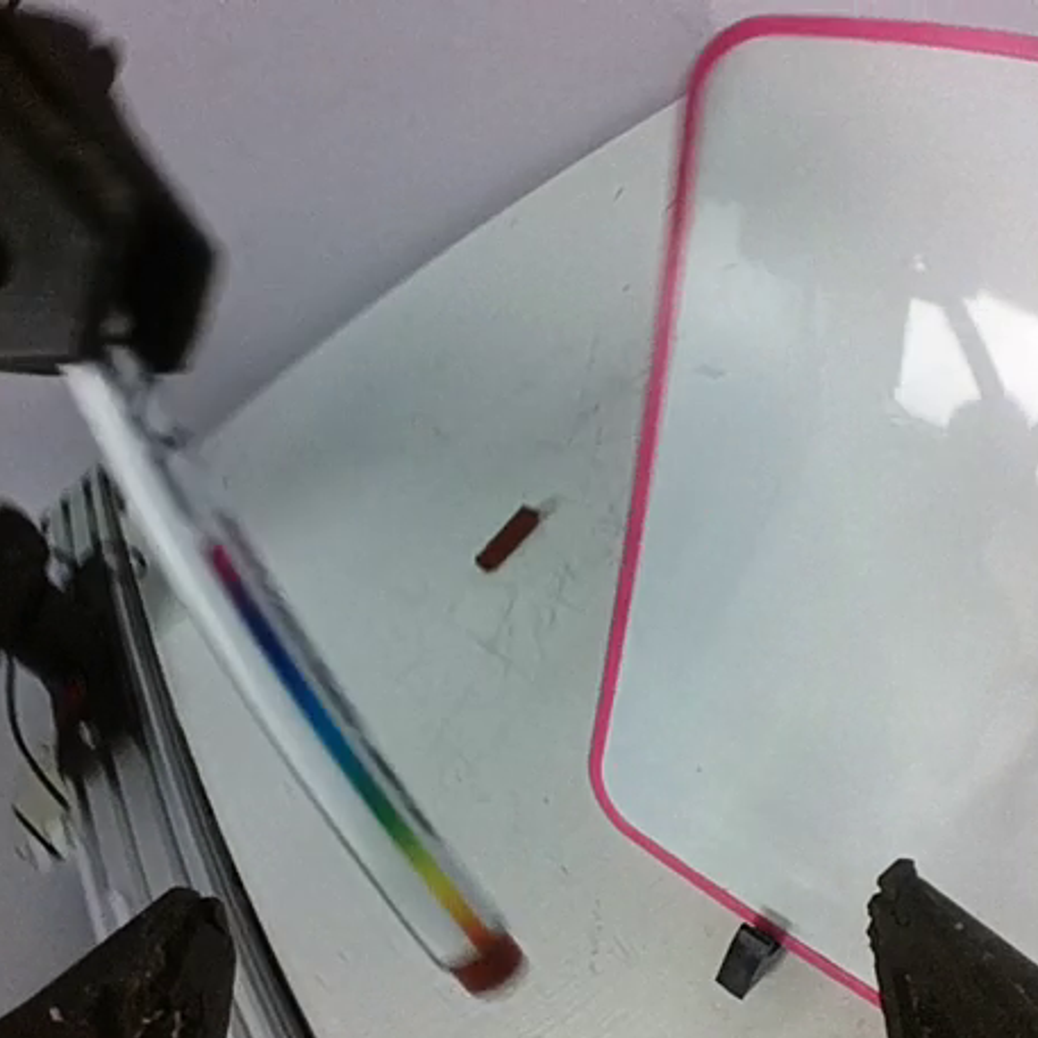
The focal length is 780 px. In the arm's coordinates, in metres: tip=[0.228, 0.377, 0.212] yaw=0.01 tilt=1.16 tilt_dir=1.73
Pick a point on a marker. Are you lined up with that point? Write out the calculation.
Marker: pixel (198, 543)
Going straight down, the gripper lands at: (558, 936)
Error right in the picture ≈ -0.028 m
Error up in the picture ≈ 0.035 m
Picture right, in the arm's axes = (cos(yaw), sin(yaw)) = (cos(0.01), sin(0.01)) = (1.000, 0.010)
Picture up, in the arm's axes = (-sin(yaw), cos(yaw)) = (-0.010, 1.000)
Move = error right × picture right + error up × picture up = -0.028 × (1.000, 0.010) + 0.035 × (-0.010, 1.000) = (-0.028, 0.035) m
New position = tip + move = (0.228, 0.377) + (-0.028, 0.035) = (0.200, 0.412) m
Length of the move = √((-0.028)² + 0.035²) = 0.045 m
Lined up (within 0.02 m)? 0.045 ≥ 0.02, so no
